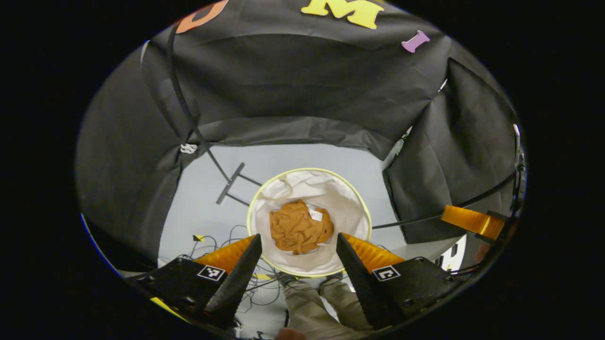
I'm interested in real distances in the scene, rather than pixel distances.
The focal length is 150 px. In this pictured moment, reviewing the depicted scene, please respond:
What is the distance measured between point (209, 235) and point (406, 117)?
140.8 centimetres

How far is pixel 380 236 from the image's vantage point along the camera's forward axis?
89.9 centimetres

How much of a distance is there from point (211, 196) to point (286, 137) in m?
0.685

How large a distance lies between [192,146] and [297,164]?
76.7 centimetres

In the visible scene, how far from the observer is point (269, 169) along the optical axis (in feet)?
3.326

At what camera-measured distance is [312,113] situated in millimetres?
805

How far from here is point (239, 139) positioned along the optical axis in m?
1.000

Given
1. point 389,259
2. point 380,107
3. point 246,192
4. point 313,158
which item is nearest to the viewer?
point 389,259

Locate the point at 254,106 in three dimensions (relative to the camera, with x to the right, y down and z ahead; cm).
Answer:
(-27.6, -40.7, 73.3)

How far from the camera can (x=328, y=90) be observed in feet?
2.109

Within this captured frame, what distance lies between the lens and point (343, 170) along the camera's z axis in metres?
1.105

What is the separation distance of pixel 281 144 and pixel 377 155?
775mm

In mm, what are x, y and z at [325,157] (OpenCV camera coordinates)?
(152, -128, 1124)

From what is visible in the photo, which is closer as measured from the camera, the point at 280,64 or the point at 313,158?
the point at 280,64

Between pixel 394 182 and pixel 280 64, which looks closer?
pixel 280 64

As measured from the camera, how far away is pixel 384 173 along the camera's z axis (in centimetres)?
110.4

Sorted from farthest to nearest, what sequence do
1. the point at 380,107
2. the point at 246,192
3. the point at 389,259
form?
the point at 246,192 → the point at 380,107 → the point at 389,259

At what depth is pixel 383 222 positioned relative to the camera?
96.5 centimetres

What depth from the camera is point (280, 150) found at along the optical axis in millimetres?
1088

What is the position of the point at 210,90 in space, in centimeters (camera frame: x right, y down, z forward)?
(-49.0, -48.4, 56.5)

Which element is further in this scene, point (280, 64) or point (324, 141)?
point (324, 141)

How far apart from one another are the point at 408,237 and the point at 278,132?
4.260ft

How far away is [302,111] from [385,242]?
1127 millimetres
